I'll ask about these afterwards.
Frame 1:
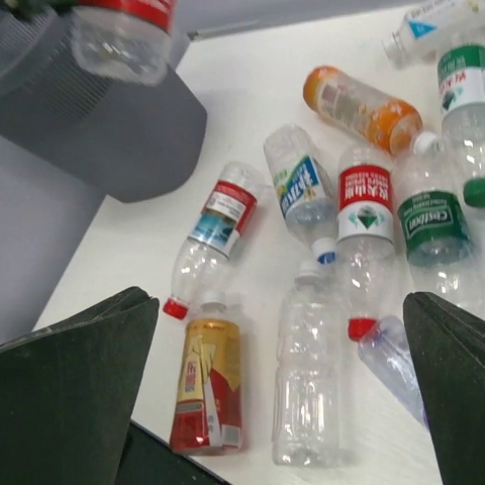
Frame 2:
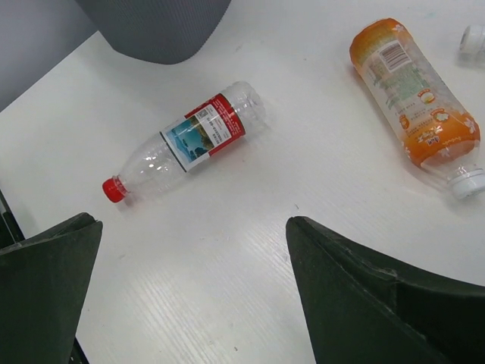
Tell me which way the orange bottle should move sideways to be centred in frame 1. Left
